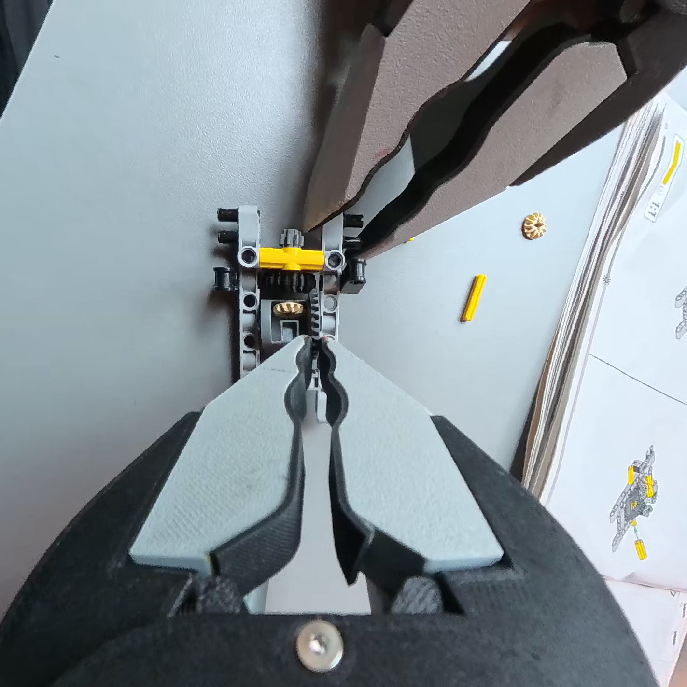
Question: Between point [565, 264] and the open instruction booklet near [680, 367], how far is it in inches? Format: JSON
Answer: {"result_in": 4.3}

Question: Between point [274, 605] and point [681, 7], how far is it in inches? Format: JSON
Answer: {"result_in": 9.9}

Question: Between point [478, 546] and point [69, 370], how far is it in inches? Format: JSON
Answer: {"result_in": 6.0}

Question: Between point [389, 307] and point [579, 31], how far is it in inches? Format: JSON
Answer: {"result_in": 4.2}

